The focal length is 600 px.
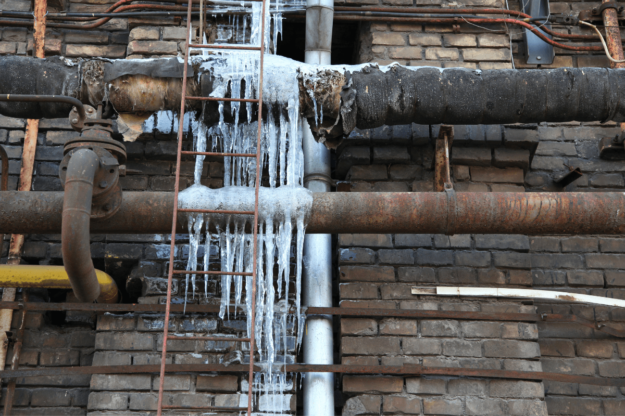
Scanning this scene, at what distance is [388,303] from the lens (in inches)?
147

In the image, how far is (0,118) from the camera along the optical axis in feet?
13.8

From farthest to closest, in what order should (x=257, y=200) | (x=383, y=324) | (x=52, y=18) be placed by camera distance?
(x=52, y=18), (x=383, y=324), (x=257, y=200)

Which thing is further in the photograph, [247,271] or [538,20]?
[538,20]

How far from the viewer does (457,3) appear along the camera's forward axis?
4.41 metres

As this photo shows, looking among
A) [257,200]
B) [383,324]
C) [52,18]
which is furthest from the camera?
[52,18]

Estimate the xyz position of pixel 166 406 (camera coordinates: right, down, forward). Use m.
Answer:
(-0.68, 0.93, 2.78)

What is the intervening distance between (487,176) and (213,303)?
2001mm

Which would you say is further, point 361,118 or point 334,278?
point 334,278

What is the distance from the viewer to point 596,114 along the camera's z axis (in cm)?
356

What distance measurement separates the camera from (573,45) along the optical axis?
4559 mm

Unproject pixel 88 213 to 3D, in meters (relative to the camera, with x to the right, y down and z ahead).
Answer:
(-1.04, 0.03, 2.77)

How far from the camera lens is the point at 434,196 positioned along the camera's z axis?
10.7 ft

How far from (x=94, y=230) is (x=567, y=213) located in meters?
2.54

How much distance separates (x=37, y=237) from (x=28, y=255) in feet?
0.42

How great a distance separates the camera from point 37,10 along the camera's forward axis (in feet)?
14.0

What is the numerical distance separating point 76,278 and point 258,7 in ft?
7.62

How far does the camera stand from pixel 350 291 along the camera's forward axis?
3.75 meters

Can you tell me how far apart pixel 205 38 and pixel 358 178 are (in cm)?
138

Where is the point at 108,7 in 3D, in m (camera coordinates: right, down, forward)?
(-1.54, -1.52, 4.50)

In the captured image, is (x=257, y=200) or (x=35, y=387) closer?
(x=257, y=200)

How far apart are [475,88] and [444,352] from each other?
1580 mm

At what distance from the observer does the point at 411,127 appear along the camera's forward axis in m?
4.00
